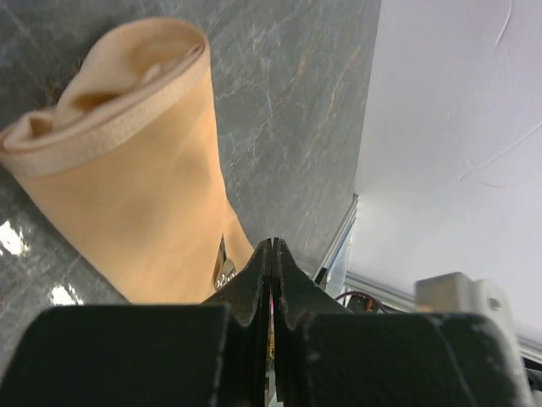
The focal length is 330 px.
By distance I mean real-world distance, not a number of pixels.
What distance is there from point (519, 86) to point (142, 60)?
0.554 meters

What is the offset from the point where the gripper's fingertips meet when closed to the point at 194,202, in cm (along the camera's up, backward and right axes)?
(2.0, -2.2, -4.0)

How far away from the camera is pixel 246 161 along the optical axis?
0.824 feet

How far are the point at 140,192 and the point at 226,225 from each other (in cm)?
9.4

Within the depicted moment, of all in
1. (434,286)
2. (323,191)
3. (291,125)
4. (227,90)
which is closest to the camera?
(434,286)

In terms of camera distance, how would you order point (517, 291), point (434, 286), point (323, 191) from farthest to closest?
point (517, 291)
point (323, 191)
point (434, 286)

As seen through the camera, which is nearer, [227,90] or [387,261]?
[227,90]

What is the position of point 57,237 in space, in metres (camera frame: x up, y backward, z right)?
(-0.013, -0.132, -0.088)

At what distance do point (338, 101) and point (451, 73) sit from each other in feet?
0.745

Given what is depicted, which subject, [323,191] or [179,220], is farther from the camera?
[323,191]

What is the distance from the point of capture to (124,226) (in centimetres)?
14.1

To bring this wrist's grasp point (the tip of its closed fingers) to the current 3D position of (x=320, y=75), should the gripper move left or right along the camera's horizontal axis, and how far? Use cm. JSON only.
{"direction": "right", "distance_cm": 4.7}

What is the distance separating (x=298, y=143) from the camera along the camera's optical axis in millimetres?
337

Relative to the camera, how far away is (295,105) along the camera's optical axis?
0.306m

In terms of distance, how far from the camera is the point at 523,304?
73.3 centimetres

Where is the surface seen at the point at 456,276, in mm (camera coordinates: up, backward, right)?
(-33, -151, 83)

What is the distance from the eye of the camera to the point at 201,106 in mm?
145

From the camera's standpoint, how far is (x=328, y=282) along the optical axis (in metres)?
0.696

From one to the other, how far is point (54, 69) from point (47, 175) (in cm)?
4.0

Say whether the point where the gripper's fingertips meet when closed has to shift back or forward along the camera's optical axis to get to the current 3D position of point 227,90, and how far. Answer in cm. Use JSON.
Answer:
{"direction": "forward", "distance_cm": 5.6}

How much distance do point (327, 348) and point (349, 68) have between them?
441mm

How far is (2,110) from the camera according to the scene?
103mm

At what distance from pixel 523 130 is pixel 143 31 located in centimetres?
59.1

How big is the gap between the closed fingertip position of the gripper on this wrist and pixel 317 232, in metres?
0.373

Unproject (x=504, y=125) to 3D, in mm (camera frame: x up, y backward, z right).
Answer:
(127, -523, 364)

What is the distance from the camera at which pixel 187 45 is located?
128mm

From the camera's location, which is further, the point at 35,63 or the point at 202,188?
the point at 202,188
